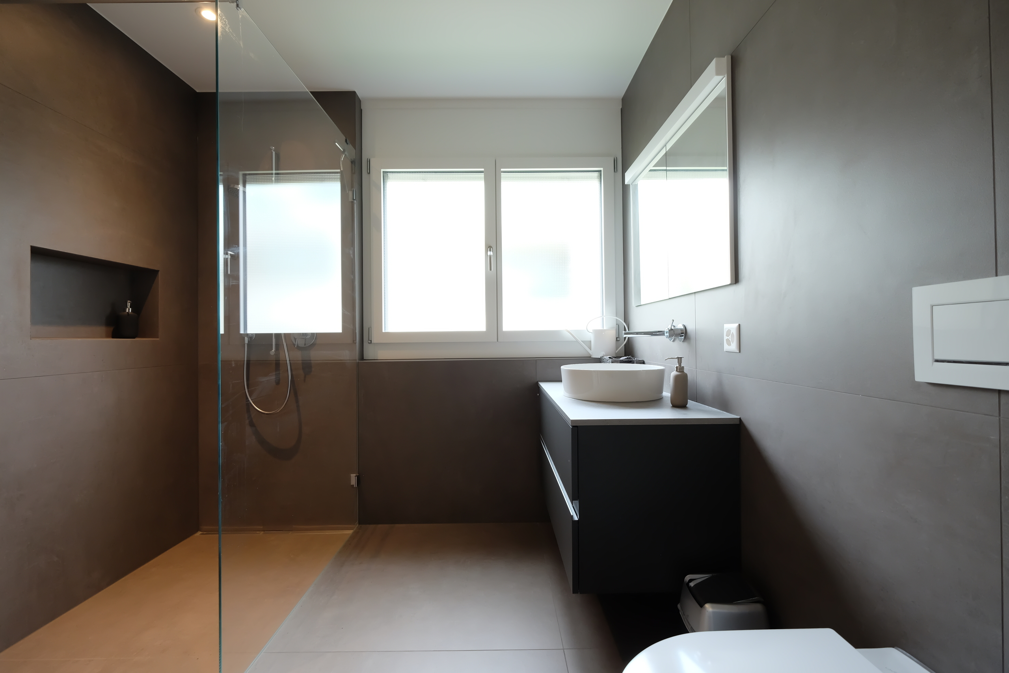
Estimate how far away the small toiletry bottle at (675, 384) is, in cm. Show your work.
Endpoints: (674, 357), (681, 407)
Physical size ≈ 18.1 cm
Size in pixels = √((681 − 674)² + (407 − 357)²) = 50 px
Focal length ≈ 420 px
Distance from the camera = focal length × physical size / size in pixels = 420 × 18.1 / 50 = 152.0 cm
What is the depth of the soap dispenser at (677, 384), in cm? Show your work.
Endpoints: (674, 357), (681, 407)
Physical size ≈ 18.0 cm
Size in pixels = √((681 − 674)² + (407 − 357)²) = 50 px
Distance from the camera = focal length × physical size / size in pixels = 420 × 18.0 / 50 = 151.2 cm
